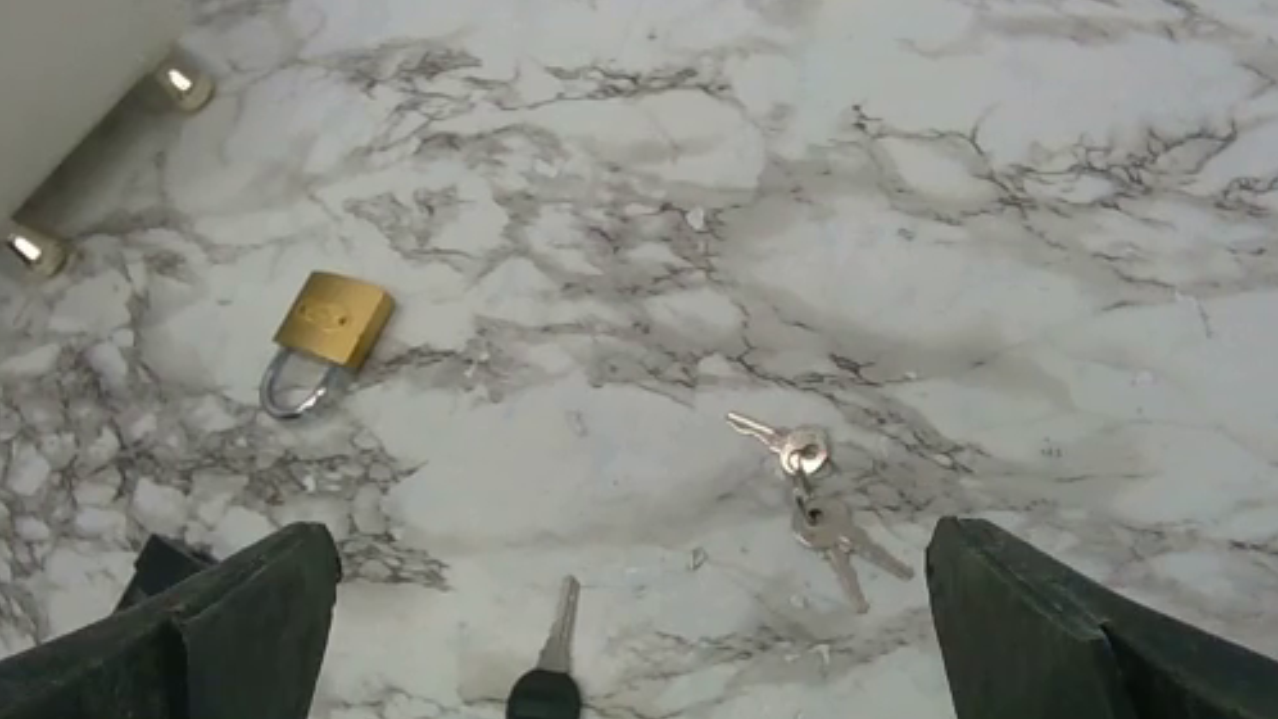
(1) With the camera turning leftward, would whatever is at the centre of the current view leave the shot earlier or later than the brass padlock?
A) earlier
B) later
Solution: A) earlier
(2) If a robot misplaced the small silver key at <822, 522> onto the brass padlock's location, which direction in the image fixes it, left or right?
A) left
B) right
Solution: B) right
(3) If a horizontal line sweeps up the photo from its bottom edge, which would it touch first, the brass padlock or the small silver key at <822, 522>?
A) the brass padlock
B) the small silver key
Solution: B) the small silver key
